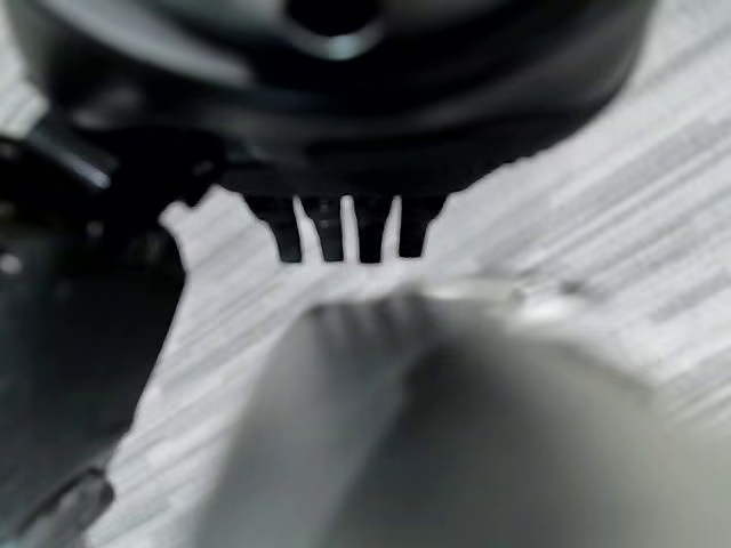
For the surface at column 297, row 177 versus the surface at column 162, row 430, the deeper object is the surface at column 162, row 430.
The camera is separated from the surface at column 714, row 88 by 0.49 metres.
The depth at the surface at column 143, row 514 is 0.79 metres.
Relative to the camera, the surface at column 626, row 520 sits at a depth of 0.17 metres.
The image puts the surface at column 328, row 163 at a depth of 0.06 metres.
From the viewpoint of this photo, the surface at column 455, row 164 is 0.06 metres away.
